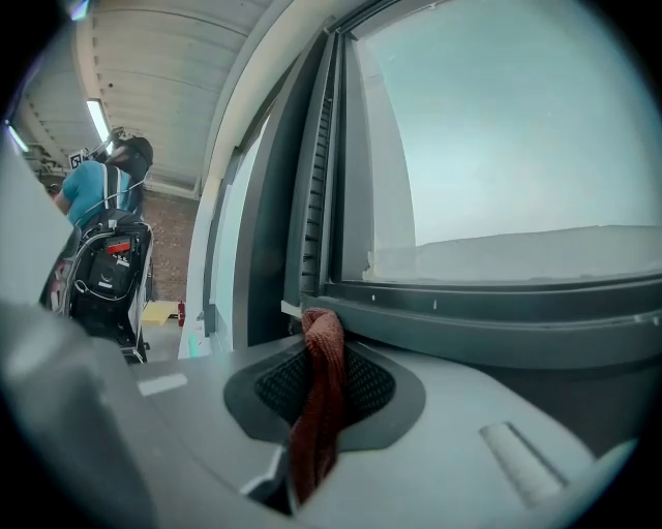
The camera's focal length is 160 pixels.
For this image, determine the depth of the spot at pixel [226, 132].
About 1273 millimetres from the camera.
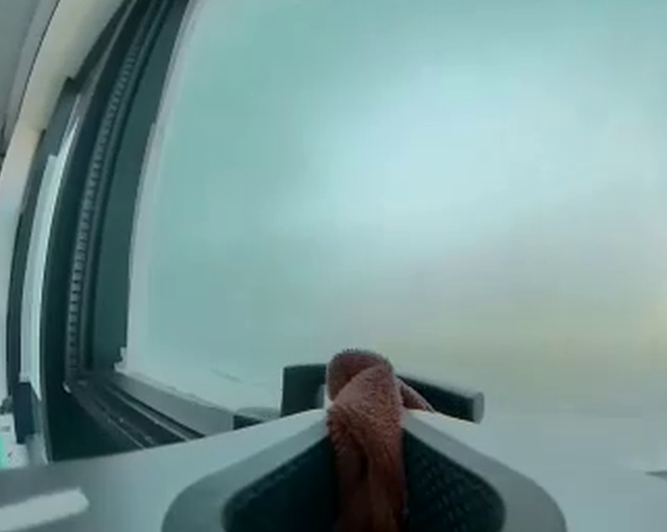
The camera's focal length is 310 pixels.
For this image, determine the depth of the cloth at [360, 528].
About 82 millimetres from the camera.
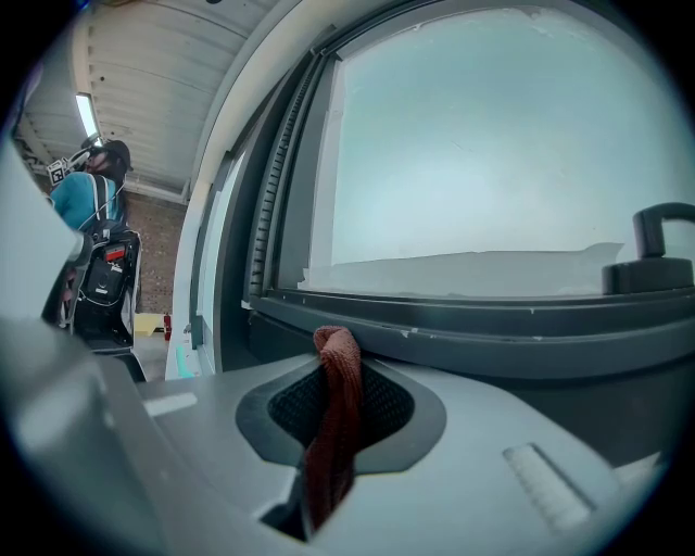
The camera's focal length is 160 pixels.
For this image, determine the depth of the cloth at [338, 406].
About 86 millimetres from the camera.
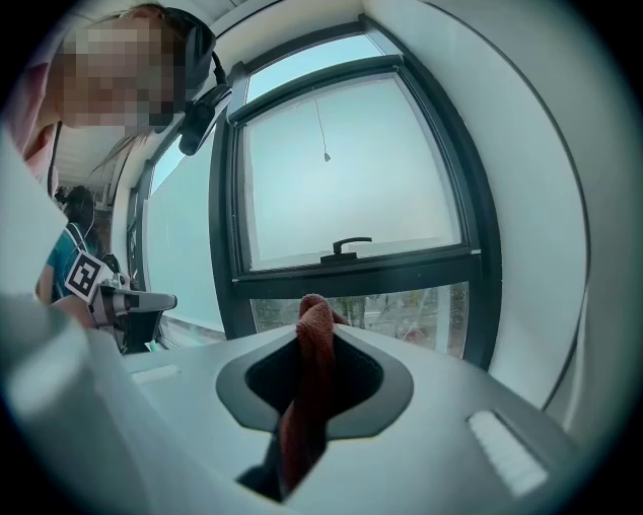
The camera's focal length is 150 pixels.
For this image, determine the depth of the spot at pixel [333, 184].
About 510 millimetres from the camera.
